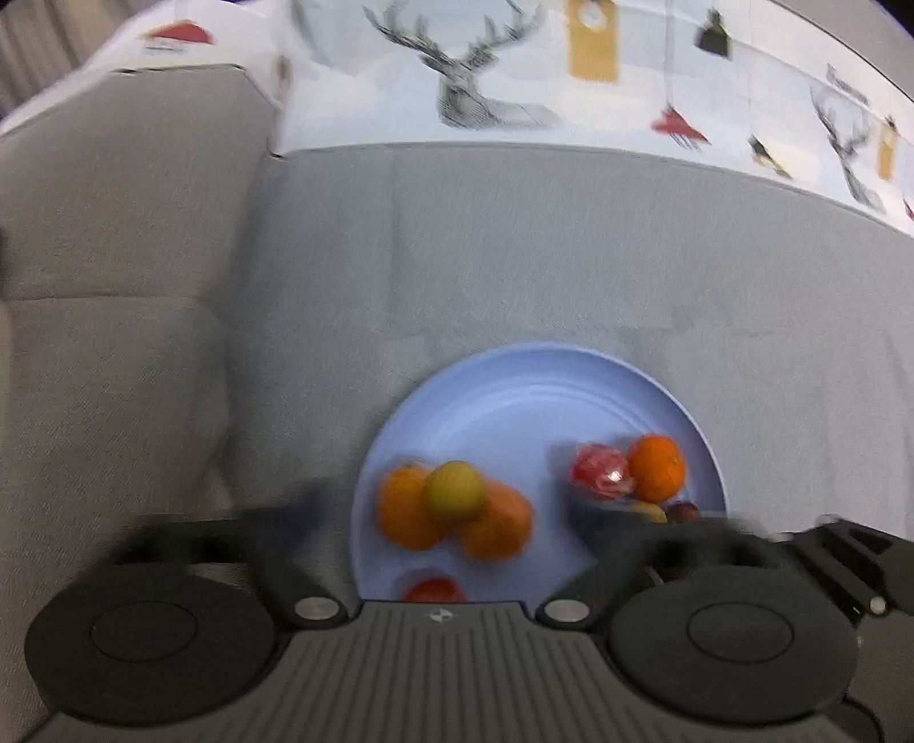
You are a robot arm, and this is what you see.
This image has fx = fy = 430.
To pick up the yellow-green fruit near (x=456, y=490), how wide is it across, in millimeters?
It measures about 26 millimeters.

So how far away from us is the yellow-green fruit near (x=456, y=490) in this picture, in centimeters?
About 17.8 centimeters.

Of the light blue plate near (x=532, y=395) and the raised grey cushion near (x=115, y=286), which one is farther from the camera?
The farther one is the light blue plate.

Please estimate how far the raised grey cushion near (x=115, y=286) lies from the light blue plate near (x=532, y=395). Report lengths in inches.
Approximately 8.7 inches.

